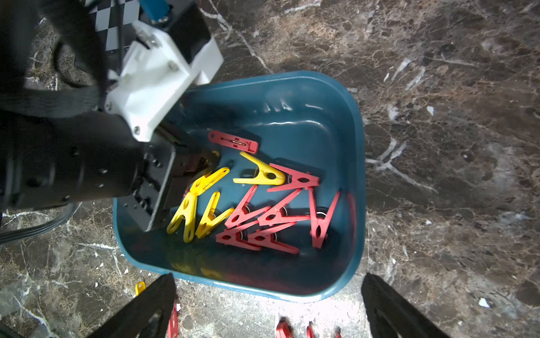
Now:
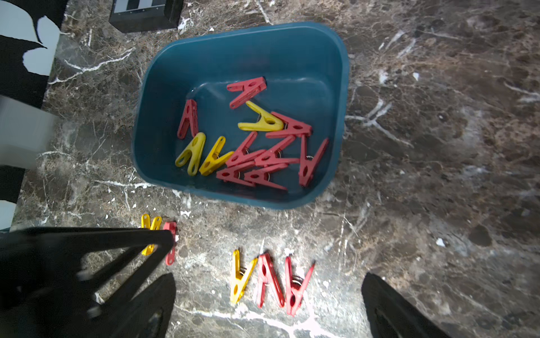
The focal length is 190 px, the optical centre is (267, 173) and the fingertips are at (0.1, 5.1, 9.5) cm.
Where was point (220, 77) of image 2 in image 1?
[205, 124]
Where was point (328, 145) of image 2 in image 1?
[341, 198]
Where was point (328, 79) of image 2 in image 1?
[332, 122]
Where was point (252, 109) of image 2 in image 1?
[248, 159]
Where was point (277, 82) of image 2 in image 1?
[272, 125]
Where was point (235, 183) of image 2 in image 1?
[238, 247]
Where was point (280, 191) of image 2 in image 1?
[291, 254]
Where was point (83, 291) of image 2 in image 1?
out of view
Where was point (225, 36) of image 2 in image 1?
[215, 89]
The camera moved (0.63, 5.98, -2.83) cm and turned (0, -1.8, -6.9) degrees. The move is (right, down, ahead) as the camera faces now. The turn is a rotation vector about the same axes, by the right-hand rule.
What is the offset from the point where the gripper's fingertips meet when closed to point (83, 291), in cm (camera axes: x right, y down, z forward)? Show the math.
In image 1: out of view, so can't triangulate
Depth by eye ≈ 10.4 cm
Right of the camera ≈ -10.1 cm
Down from the camera ≈ 6.0 cm
Offset = (right, down, depth) − fingertips = (-10.1, 6.0, 10.4) − (0.1, 5.1, 9.5) = (-10.2, 0.9, 0.9) cm
Is that point where the fingertips would close? no
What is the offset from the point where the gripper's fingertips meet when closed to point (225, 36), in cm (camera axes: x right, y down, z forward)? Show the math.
In image 1: (215, 89)
Lens distortion: small, but non-square pixels can throw off triangulation
Depth by eye ≈ 20.5 cm
Right of the camera ≈ -4.5 cm
Down from the camera ≈ -13.8 cm
Offset = (right, down, depth) − fingertips = (-4.5, -13.8, 20.5) − (0.1, 5.1, 9.5) = (-4.6, -18.9, 11.0) cm
Is that point where the fingertips would close? no
